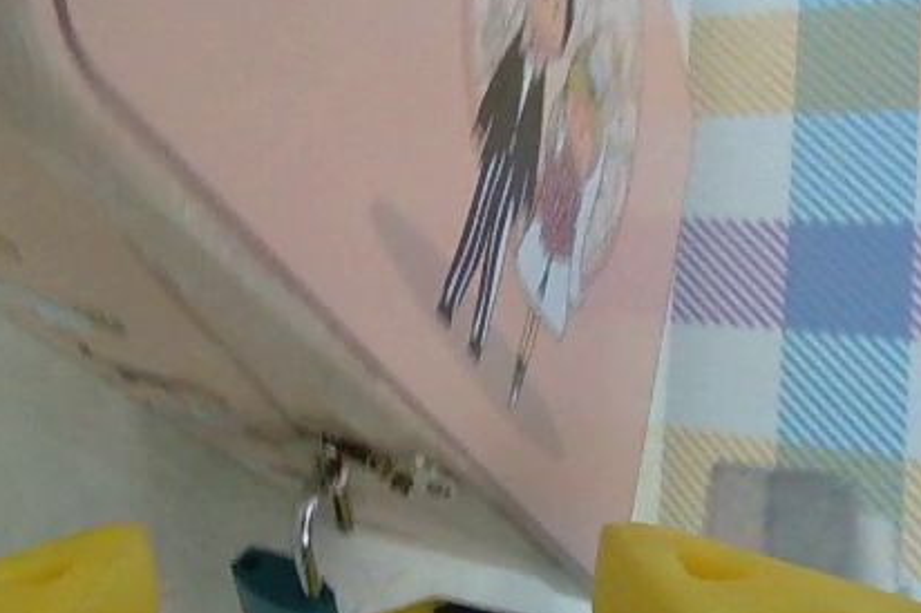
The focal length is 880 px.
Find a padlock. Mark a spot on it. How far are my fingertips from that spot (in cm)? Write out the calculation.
Where the fingertips would meet: at (374, 570), depth ≈ 9.3 cm
Padlock: at (287, 602), depth ≈ 17.6 cm
Ahead = object depth − fingertip depth = 17.6 − 9.3 = 8.3 cm
Right of the fingertips ≈ -1.7 cm
Down from the fingertips ≈ 3.8 cm
Distance = √(ahead² + right² + down²) = √(8.3² + (-1.7)² + 3.8²) = 9.3 cm
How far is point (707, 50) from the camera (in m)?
0.76
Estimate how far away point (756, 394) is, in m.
0.70
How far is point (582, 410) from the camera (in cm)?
21.3
